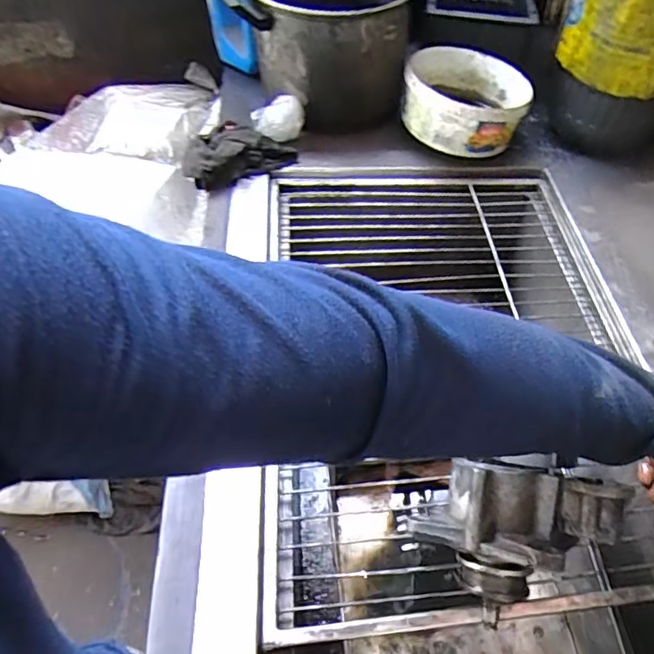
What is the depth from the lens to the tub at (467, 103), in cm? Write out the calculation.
Opposite edges: (401, 97), (534, 97)
True size across the view ~ 21.7 cm
Size in the image = 534 - 401 = 133 px
Focal length ~ 540 px
Distance = focal length * true size / size in the image = 540 * 21.7 / 133 = 88.1 cm
